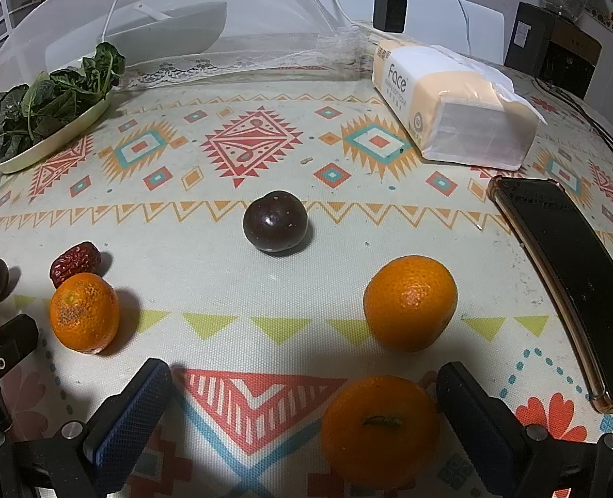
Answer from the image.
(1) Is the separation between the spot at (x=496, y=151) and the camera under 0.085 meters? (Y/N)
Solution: N.
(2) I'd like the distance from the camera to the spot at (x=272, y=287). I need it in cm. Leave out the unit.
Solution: 14
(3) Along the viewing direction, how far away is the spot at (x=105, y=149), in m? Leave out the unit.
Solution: 0.23
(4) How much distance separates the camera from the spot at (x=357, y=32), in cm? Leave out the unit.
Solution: 27
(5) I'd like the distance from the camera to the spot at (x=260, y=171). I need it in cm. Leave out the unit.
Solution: 19
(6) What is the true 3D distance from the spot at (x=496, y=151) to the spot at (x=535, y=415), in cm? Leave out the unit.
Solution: 18
